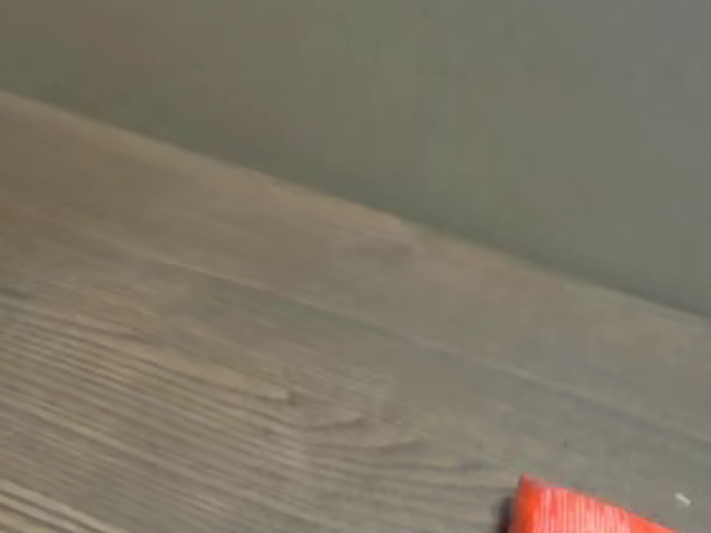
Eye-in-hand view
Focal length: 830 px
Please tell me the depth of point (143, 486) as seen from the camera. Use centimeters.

I'd estimate 32.4 cm.

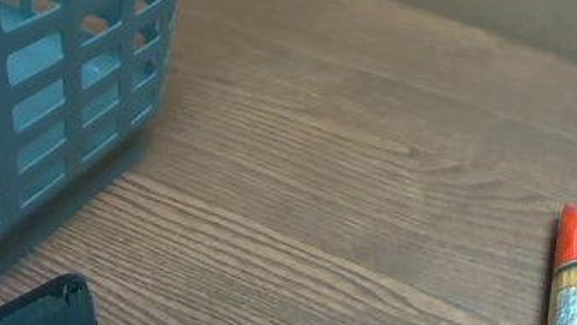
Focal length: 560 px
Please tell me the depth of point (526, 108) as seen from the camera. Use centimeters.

I'd estimate 46.6 cm.

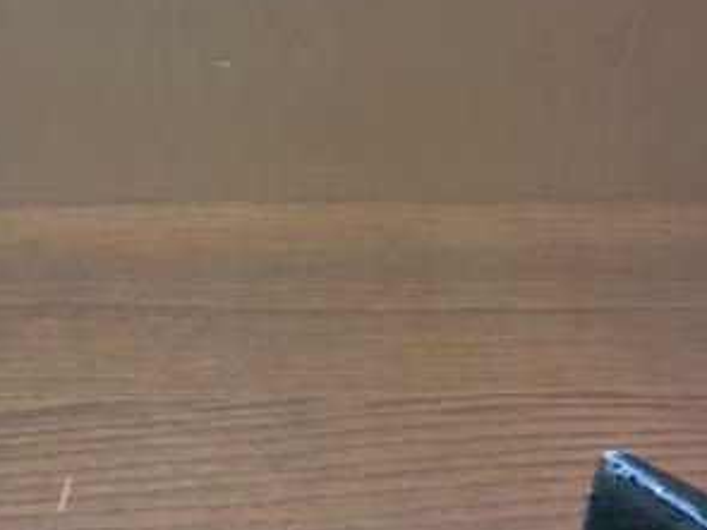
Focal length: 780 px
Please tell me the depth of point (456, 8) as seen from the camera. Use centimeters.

I'd estimate 60.9 cm.

